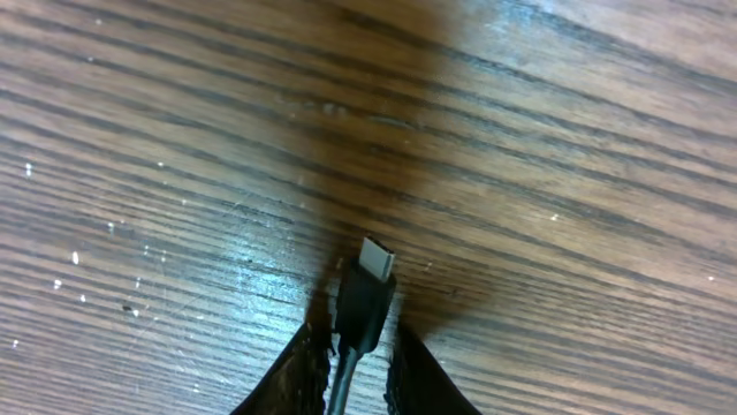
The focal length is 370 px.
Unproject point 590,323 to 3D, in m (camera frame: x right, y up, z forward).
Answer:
(0.056, -0.029, 0.091)

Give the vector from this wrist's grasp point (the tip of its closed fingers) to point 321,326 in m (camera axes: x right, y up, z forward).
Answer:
(-0.011, 0.004, 0.001)

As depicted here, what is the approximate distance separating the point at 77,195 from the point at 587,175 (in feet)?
0.368

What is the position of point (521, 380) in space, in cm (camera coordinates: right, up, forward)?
(4.2, -4.7, 10.0)

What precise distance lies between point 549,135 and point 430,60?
2.8 cm

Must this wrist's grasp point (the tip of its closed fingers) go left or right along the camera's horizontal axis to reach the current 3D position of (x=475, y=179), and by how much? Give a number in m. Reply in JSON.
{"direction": "right", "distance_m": 0.023}

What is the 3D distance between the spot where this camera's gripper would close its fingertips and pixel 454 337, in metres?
0.023

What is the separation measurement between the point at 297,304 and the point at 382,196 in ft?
0.118

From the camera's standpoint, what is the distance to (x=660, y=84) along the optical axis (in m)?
0.070

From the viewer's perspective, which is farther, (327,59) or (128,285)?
(128,285)

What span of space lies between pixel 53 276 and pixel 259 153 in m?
0.065

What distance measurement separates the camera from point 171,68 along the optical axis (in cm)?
7.2

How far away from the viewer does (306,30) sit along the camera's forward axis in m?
0.069

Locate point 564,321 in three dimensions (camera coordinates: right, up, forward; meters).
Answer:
(0.049, -0.028, 0.092)

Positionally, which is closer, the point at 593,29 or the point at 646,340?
the point at 593,29

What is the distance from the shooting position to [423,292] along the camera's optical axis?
0.297 feet

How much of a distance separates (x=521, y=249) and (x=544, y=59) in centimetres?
4.0

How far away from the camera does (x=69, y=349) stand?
0.338 feet

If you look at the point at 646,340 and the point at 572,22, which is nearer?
the point at 572,22

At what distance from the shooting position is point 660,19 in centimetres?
6.6

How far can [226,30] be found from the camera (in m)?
0.069

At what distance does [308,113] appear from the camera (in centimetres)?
7.5

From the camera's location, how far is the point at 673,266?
0.084 m

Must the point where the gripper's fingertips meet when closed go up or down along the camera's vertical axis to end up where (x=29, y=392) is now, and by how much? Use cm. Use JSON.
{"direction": "down", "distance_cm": 2.1}

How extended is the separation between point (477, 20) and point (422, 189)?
0.034m
